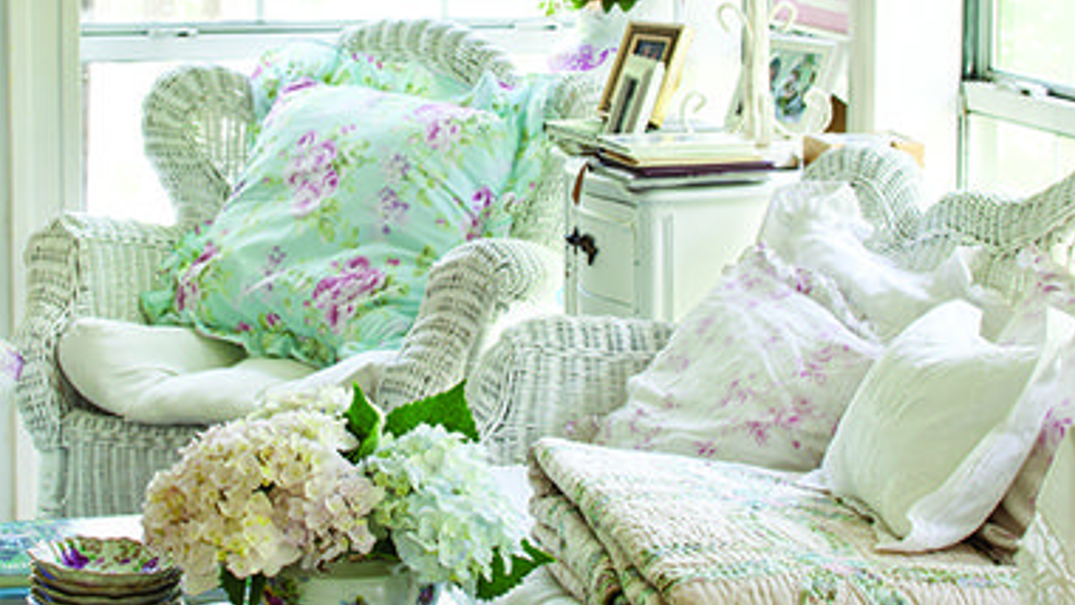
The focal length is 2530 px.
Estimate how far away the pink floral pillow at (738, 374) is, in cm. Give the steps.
Edge pixels: (758, 248), (604, 443)
True size ≈ 31.9 cm
Apparent size = √((758 - 604)² + (443 - 248)²) = 248 px
Distance from the camera = focal length × true size / apparent size = 2530 × 31.9 / 248 = 325.4 cm
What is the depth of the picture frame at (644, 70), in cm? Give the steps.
Edge pixels: (659, 22), (625, 132)
True size ≈ 18.5 cm
Apparent size = √((659 - 625)² + (132 - 22)²) = 115 px
Distance from the camera = focal length × true size / apparent size = 2530 × 18.5 / 115 = 407.0 cm
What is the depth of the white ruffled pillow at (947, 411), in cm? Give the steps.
Edge pixels: (1030, 307), (891, 551)
True size ≈ 31.8 cm
Apparent size = √((1030 - 891)² + (551 - 307)²) = 281 px
Distance from the camera = focal length × true size / apparent size = 2530 × 31.8 / 281 = 286.3 cm
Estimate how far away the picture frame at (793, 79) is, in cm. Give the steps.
Edge pixels: (736, 81), (846, 81)
True size ≈ 19.0 cm
Apparent size = 846 - 736 = 110 px
Distance from the camera = focal length × true size / apparent size = 2530 × 19.0 / 110 = 437.0 cm
